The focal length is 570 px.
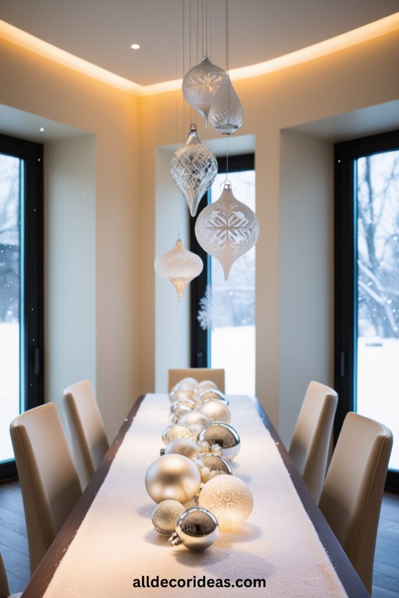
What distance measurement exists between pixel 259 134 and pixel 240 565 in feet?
11.0

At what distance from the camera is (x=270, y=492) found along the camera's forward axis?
171 cm

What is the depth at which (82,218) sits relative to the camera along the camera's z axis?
13.9 ft

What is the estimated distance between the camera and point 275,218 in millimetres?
3982

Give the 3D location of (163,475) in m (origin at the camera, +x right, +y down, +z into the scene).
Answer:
(-0.09, 0.46, 1.48)

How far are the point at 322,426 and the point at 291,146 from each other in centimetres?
232

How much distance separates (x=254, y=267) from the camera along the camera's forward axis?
432 cm

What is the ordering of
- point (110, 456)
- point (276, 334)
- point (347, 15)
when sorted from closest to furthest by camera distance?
point (110, 456), point (347, 15), point (276, 334)

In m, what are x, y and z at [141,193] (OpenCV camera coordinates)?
(-0.46, -0.84, 4.53)

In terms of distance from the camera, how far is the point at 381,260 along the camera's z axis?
4.07 meters

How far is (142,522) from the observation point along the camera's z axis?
59.1 inches

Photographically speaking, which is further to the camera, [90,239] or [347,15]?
[90,239]

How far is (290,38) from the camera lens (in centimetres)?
350

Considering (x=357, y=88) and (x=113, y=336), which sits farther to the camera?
(x=113, y=336)

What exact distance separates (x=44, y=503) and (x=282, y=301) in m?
2.52

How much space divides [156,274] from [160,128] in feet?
3.77

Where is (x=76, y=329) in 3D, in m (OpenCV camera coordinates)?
(-0.93, 0.23, 4.26)

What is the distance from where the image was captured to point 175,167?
2.53 m

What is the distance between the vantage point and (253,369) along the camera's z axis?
457 centimetres

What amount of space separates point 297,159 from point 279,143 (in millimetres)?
207

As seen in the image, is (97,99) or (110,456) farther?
(97,99)

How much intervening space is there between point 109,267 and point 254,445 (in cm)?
237

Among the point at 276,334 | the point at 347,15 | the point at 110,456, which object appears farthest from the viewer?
the point at 276,334
